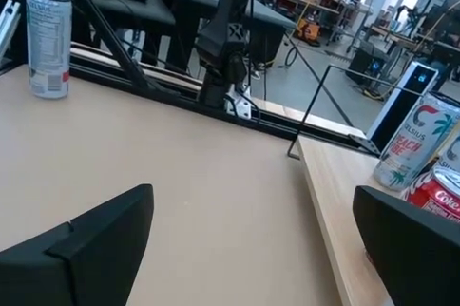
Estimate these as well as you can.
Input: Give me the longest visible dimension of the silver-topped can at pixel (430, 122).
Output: about 6.2 inches
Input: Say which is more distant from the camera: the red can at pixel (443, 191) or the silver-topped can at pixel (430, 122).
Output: the silver-topped can
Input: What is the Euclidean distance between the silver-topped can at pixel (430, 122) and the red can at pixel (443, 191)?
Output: about 7.8 inches
